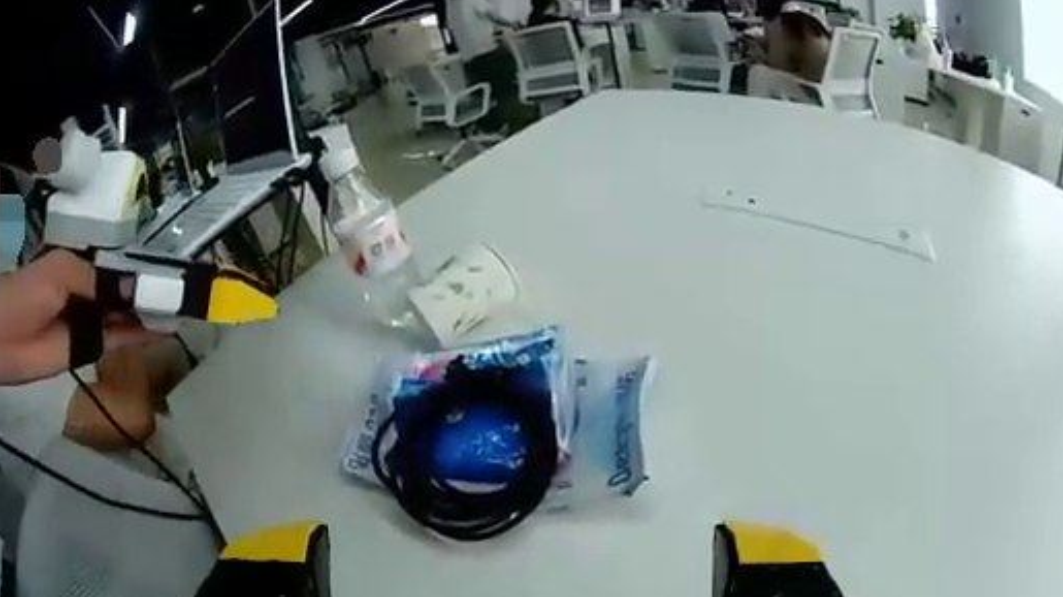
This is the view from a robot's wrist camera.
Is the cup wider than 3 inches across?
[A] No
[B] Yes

[A] No

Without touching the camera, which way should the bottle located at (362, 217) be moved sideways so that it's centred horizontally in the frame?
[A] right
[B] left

[A] right

